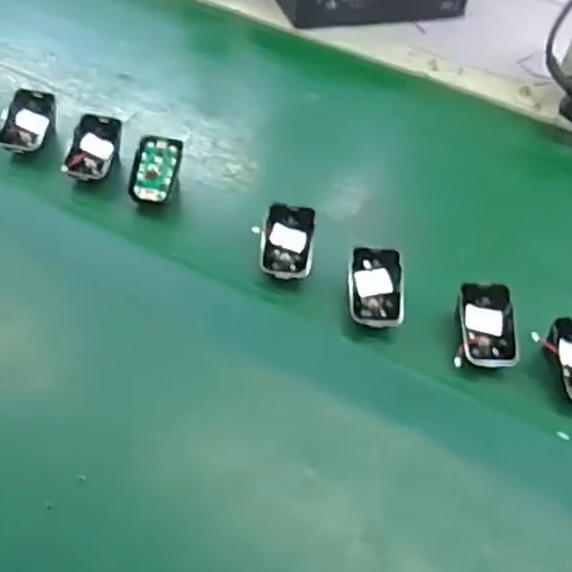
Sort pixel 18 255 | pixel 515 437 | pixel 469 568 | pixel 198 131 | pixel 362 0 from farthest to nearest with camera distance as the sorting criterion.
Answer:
pixel 362 0
pixel 198 131
pixel 18 255
pixel 515 437
pixel 469 568

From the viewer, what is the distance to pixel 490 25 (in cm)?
90.8

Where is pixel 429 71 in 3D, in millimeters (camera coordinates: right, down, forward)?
(170, -258, 849)

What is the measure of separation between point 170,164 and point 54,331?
194 mm

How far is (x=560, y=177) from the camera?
0.775 meters

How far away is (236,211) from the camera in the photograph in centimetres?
67.3

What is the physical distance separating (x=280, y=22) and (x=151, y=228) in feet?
1.318

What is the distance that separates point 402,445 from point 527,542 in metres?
0.109

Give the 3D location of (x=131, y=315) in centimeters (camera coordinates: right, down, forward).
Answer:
(-13.2, 2.5, 59.5)

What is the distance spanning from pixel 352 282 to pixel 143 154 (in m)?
0.235

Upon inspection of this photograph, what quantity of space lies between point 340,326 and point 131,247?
0.203m

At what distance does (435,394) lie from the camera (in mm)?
555

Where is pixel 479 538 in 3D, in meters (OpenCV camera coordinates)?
(0.137, 0.179, 0.507)

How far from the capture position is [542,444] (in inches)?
21.59

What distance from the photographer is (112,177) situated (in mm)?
685

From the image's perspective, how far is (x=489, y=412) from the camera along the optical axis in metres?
0.557

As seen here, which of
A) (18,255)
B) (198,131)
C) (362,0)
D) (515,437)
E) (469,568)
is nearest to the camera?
(469,568)

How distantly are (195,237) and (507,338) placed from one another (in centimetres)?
28.6

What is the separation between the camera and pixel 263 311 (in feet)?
2.000

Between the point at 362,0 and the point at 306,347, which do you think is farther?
the point at 362,0

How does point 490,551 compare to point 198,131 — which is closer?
point 490,551

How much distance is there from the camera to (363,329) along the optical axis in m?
0.598

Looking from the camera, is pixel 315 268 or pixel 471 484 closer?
pixel 471 484
